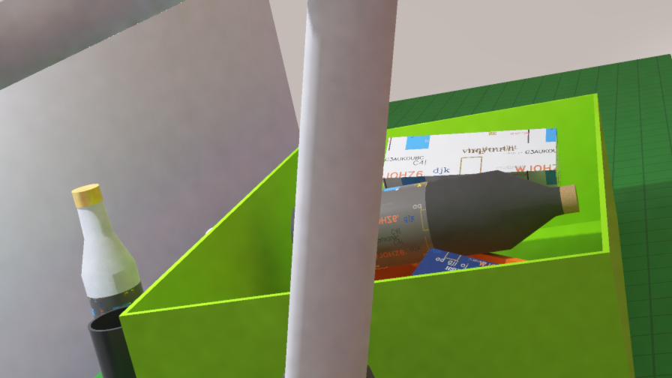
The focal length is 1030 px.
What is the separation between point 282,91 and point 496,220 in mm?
1622

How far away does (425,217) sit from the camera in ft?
3.613

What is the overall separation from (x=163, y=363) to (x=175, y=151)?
1.202 meters

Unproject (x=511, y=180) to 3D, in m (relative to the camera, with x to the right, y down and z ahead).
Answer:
(0.188, -0.009, 1.099)

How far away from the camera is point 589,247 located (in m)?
1.257

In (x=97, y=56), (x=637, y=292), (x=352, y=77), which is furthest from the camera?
(x=97, y=56)

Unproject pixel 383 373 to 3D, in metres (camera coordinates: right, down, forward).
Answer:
(0.038, 0.147, 0.816)

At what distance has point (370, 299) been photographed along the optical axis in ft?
2.166

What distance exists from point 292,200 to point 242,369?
50.0cm

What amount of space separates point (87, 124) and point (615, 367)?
1173mm

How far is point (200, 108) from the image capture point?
2165mm

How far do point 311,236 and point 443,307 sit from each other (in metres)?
0.191

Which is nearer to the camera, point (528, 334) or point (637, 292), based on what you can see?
point (528, 334)

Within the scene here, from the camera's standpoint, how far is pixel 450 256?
3.345ft

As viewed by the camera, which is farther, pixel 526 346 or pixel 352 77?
pixel 526 346

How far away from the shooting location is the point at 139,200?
1.865m

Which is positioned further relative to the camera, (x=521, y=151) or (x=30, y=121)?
(x=30, y=121)

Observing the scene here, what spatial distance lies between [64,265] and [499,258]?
2.572ft

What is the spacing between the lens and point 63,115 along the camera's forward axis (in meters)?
1.666

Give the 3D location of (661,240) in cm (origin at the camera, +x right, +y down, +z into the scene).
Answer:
(39.2, 6.2, 123.5)

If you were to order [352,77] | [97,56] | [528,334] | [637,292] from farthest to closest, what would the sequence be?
[97,56] > [637,292] > [528,334] > [352,77]

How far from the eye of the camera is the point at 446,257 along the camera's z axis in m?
1.020

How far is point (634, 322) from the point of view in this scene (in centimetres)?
102.9
